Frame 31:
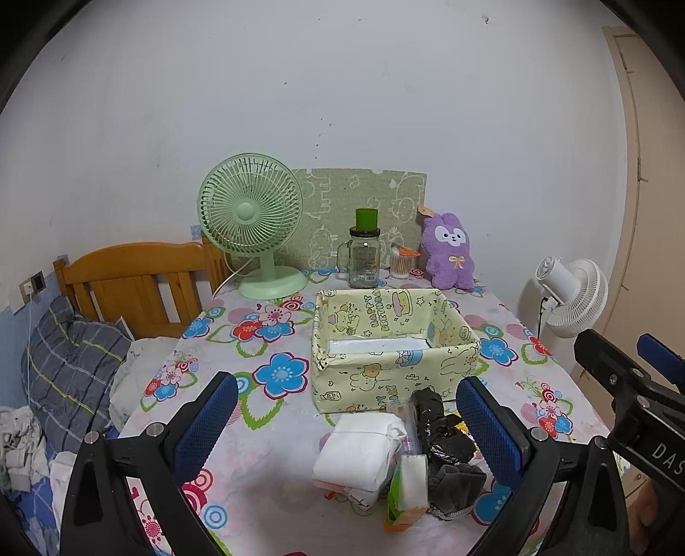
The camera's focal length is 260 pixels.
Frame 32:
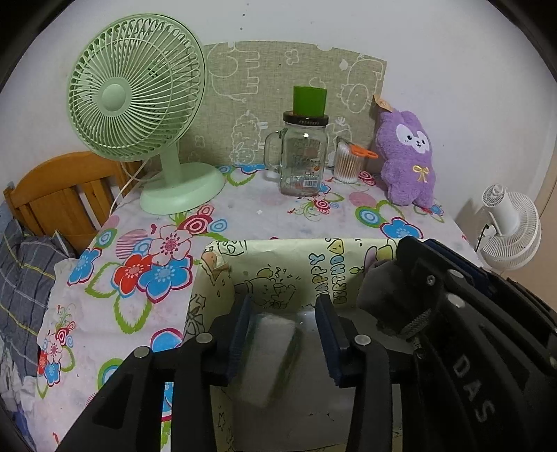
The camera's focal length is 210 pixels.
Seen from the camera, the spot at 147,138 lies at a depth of 20.8 cm.
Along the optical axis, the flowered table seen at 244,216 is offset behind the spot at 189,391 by 27.0 cm.
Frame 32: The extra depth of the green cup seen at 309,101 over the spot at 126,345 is 9.9 cm.
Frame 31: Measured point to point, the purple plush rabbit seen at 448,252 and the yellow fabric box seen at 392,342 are 32.5 cm apart.
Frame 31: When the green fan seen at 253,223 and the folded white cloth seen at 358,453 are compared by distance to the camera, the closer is the folded white cloth.
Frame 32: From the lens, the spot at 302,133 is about 29.1 cm away.
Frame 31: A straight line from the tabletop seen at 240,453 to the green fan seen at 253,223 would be 38.9 cm long.
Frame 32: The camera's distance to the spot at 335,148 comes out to 42.6 cm.
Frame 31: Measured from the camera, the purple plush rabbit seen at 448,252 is 61.6 cm away.
